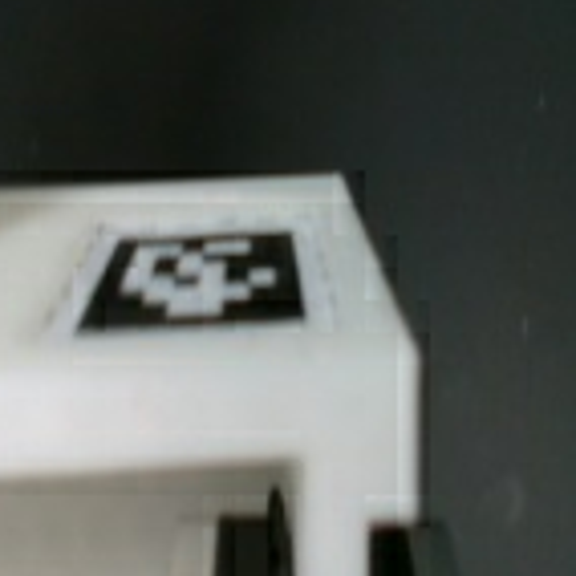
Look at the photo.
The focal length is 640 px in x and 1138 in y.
How much distance separates the camera from the spot at pixel (107, 62) (cm)?
Answer:
13.5
What distance separates the spot at pixel (54, 172) from the camera (cm)?
Answer:
14.0
Can you estimate how far the spot at pixel (480, 436) is from the spot at pixel (54, 172) (cm)?
Answer:
10.4
Looking at this photo, what's the depth of the spot at pixel (500, 500) (cm)?
Answer:
15.8
Going by depth from the camera, is the spot at pixel (480, 436) the nearer one relative to the spot at pixel (245, 10)?
Answer:
no
Checking: how far is the spot at pixel (480, 46) from the spot at pixel (107, 62) (cm)?
Answer:
7.9
Give me the depth of the spot at pixel (480, 46). I need it in cm.
Answer:
13.5
Tell me the distance from the camera to the spot at pixel (517, 95). I need it in cm.
Answer:
13.7
